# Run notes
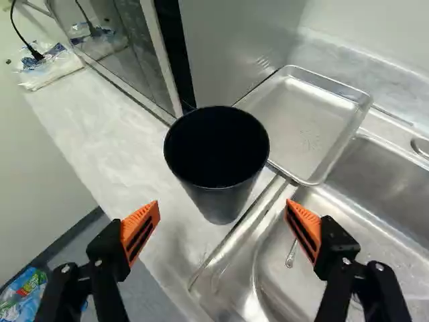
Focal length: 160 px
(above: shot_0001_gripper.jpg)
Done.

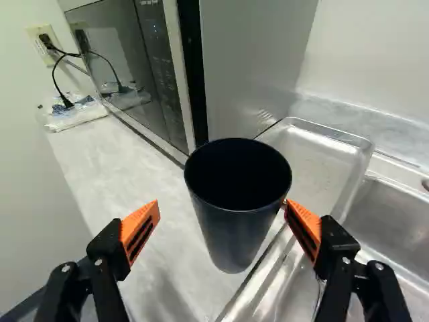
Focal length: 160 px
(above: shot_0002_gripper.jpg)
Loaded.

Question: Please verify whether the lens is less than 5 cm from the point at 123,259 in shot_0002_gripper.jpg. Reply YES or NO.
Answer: NO

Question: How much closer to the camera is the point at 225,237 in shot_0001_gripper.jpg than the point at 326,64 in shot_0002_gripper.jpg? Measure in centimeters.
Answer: 17.7 cm

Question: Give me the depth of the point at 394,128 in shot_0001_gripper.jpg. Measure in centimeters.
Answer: 35.6 cm

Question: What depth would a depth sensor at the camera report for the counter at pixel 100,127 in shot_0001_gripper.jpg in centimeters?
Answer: 36.7 cm

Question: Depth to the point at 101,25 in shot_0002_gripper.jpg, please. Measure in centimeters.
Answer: 27.1 cm

